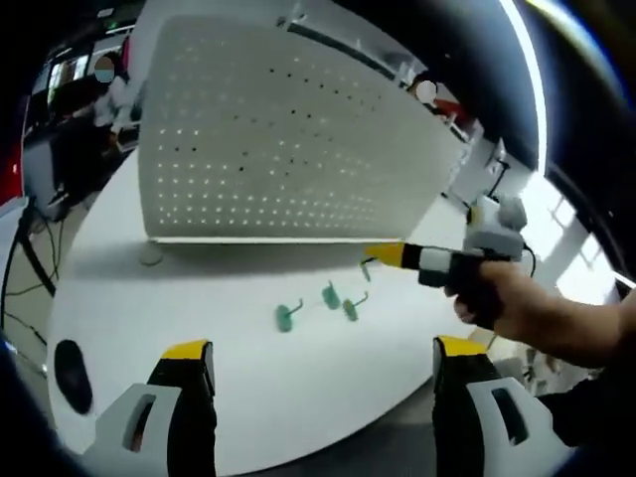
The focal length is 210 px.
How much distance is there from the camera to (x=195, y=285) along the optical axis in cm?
28.8

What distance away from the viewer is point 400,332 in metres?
0.374

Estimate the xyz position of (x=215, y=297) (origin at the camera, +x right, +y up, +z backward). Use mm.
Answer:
(-164, -83, -290)

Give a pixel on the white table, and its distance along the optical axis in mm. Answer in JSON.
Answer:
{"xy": [219, 368], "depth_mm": 215}

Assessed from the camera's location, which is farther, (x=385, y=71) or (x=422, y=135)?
(x=385, y=71)

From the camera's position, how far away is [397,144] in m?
0.373

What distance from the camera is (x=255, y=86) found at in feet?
0.694

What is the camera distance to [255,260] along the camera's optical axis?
37.9cm

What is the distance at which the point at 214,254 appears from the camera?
1.142ft

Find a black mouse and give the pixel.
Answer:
[73, 366]

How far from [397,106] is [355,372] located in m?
0.456

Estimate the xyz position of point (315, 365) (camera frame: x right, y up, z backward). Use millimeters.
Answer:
(-9, -177, -272)

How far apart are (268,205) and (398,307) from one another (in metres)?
0.341

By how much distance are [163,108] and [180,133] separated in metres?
0.047

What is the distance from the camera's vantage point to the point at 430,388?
0.948ft

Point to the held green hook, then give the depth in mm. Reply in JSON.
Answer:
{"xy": [366, 269], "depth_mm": 465}

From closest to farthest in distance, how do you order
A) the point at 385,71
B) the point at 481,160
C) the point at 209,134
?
the point at 209,134, the point at 385,71, the point at 481,160

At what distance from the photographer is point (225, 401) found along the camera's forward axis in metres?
0.184

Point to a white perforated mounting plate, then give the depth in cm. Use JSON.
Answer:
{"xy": [298, 139], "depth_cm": 29.6}

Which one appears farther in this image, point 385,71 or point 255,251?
point 385,71

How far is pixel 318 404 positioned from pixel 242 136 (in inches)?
15.15
